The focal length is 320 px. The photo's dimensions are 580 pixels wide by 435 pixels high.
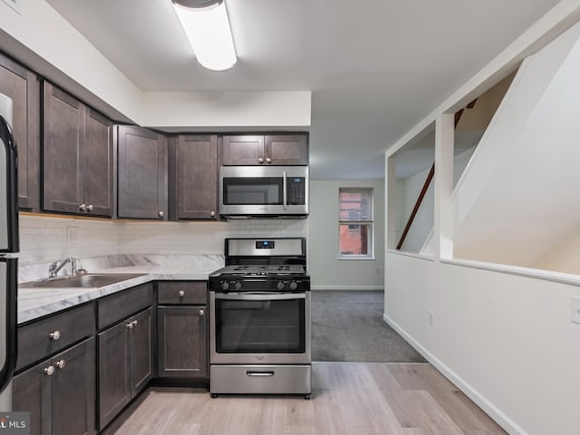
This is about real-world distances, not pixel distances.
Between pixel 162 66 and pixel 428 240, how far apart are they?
3019 millimetres

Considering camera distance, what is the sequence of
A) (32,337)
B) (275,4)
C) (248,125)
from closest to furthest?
(32,337), (275,4), (248,125)

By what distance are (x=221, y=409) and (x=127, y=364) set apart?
720 mm

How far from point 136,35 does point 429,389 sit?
3236mm

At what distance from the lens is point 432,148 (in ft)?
14.3

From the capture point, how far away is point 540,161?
2.15m

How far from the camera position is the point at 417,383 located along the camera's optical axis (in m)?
2.62

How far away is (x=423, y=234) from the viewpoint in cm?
636

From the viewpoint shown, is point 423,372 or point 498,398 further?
point 423,372

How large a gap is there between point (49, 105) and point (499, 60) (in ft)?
9.29

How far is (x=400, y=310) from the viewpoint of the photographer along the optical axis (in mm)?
3890

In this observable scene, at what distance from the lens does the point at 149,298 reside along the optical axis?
7.78 ft

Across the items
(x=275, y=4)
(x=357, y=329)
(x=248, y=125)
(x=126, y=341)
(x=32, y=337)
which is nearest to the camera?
(x=32, y=337)

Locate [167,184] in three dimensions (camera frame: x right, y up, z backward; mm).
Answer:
(-1086, 289, -2806)

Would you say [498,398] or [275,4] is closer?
[275,4]

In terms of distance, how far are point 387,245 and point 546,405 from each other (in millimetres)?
2845

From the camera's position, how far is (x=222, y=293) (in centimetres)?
240

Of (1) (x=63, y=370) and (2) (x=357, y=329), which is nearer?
(1) (x=63, y=370)

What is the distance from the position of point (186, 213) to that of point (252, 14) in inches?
65.5

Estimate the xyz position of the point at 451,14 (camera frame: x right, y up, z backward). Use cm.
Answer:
(87, 110, -174)

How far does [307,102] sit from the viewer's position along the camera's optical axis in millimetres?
2694

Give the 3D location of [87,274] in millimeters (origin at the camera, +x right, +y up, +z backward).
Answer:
(-1584, -445, -2461)

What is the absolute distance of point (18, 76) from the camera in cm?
161
